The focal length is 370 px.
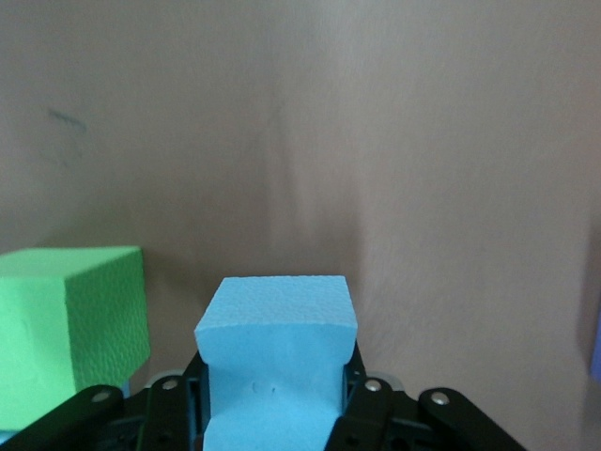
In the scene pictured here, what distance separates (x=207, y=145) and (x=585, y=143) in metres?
0.18

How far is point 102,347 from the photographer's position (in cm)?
15.2

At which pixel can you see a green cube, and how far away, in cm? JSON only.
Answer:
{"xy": [65, 320], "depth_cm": 13.1}

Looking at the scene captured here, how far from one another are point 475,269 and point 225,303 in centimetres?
12.7

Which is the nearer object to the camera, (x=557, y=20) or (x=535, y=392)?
(x=557, y=20)

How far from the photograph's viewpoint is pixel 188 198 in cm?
18.3

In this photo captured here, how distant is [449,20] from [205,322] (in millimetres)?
172

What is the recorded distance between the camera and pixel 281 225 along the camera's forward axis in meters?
0.18

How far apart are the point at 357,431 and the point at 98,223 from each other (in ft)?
0.53

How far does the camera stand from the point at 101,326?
151mm

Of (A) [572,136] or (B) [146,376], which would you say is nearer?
(A) [572,136]

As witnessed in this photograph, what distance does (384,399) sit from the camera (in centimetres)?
10.9

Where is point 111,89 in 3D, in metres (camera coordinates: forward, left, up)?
(0.177, 0.094, 0.068)

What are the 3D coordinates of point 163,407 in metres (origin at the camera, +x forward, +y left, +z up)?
(0.101, 0.039, -0.050)

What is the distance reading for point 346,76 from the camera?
17.4 centimetres

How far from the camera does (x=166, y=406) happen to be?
0.335 ft

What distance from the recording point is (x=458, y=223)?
0.599 ft
